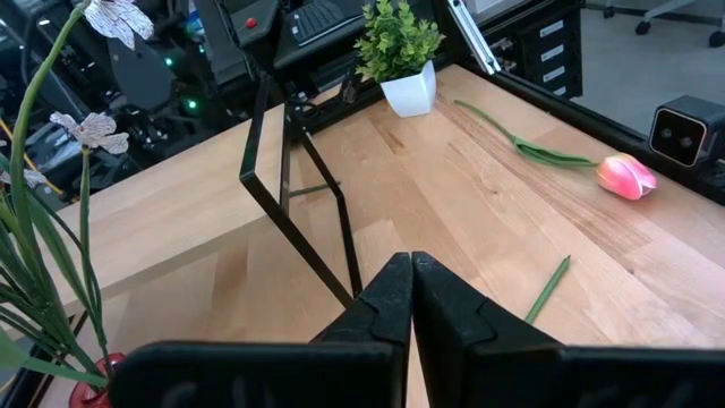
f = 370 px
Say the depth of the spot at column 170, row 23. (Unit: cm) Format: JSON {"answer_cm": 41.9}
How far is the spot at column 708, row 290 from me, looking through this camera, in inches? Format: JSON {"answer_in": 9.7}
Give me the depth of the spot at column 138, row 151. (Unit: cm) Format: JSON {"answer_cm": 207.9}
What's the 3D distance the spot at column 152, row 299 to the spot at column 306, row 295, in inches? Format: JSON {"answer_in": 9.8}
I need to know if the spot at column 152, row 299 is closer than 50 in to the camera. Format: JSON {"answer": true}
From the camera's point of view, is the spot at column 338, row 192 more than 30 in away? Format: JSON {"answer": false}
